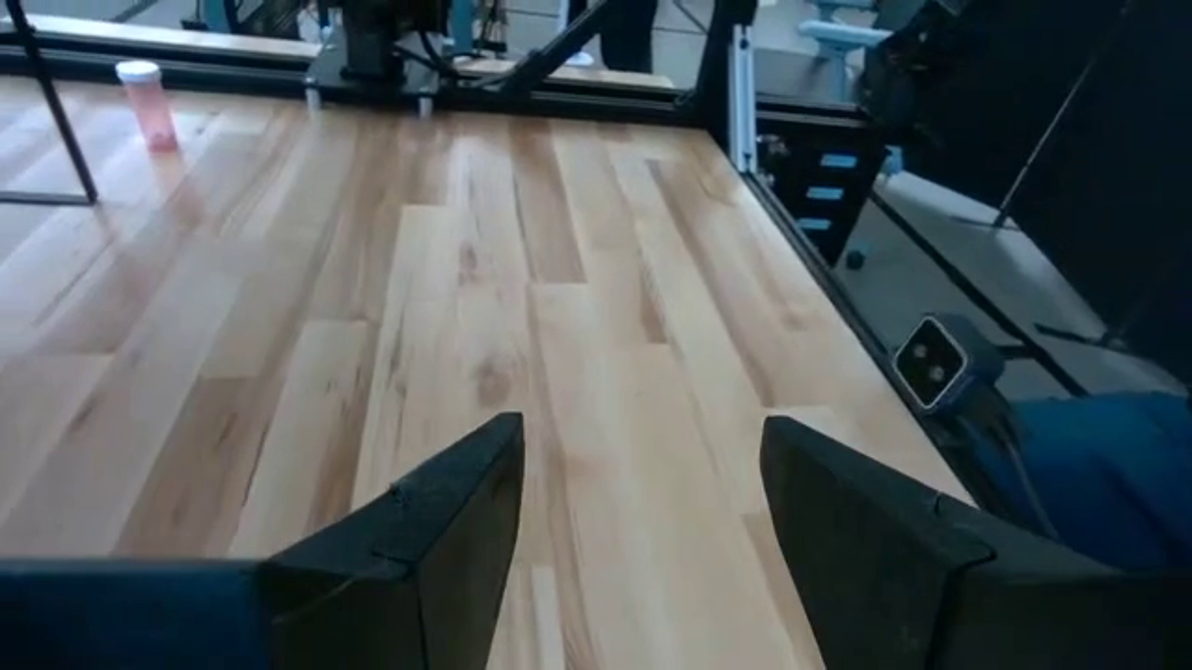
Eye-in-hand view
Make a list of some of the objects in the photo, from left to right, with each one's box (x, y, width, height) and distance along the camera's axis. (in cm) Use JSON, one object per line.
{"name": "pink plastic cup", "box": [115, 61, 62, 92], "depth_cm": 45.2}
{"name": "black metal stand", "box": [305, 30, 135, 78], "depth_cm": 59.4}

